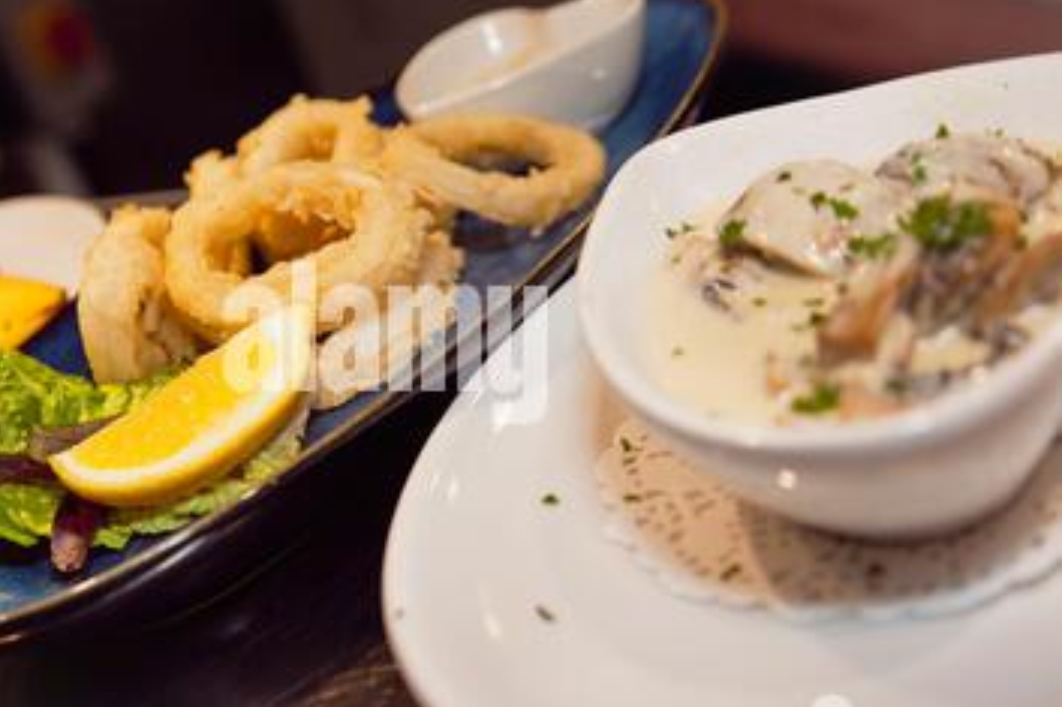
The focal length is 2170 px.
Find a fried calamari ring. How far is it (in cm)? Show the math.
Pixel: (320, 272)
Edges: (166, 275), (422, 212)
Size in pixels = sqrt((422 - 166)^2 + (275 - 212)^2) = 264 px
Actual size ≈ 7.1 cm
Depth = focal length * actual size / size in pixels = 2170 * 7.1 / 264 = 58.4 cm
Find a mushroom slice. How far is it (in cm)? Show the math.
Pixel: (813, 215)
Edges: (720, 227), (910, 203)
Size in pixels = sqrt((910 - 720)^2 + (227 - 203)^2) = 192 px
Actual size ≈ 4.0 cm
Depth = focal length * actual size / size in pixels = 2170 * 4.0 / 192 = 45.2 cm
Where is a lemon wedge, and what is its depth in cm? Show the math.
Pixel: (200, 419)
Edges: (76, 494), (314, 338)
Size in pixels = sqrt((314 - 76)^2 + (494 - 338)^2) = 285 px
Actual size ≈ 6.9 cm
Depth = focal length * actual size / size in pixels = 2170 * 6.9 / 285 = 52.5 cm
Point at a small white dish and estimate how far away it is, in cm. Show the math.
Pixel: (534, 61)
Edges: (398, 85), (642, 43)
Size in pixels = sqrt((642 - 398)^2 + (85 - 43)^2) = 248 px
Actual size ≈ 7.6 cm
Depth = focal length * actual size / size in pixels = 2170 * 7.6 / 248 = 66.5 cm
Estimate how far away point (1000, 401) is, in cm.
40.0
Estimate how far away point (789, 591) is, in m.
0.441
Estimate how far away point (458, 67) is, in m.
0.701
